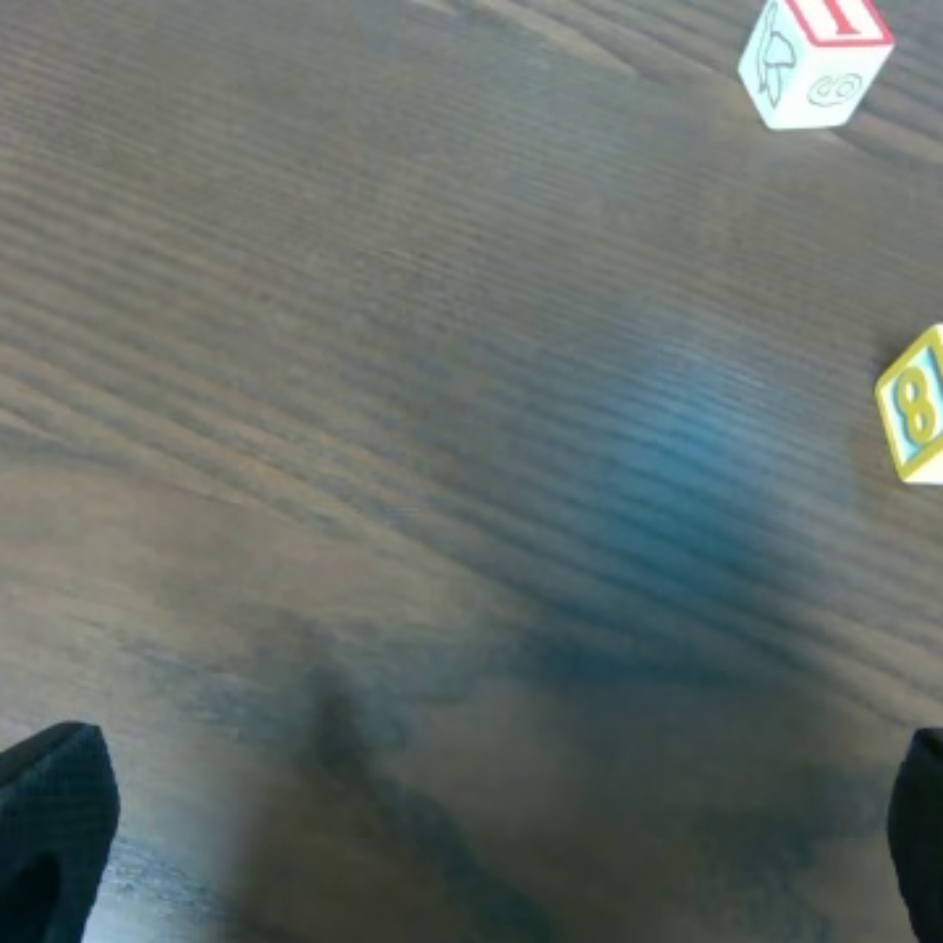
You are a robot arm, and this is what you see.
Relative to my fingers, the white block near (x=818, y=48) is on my right.
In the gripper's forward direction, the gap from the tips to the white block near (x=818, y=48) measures 0.20 meters.
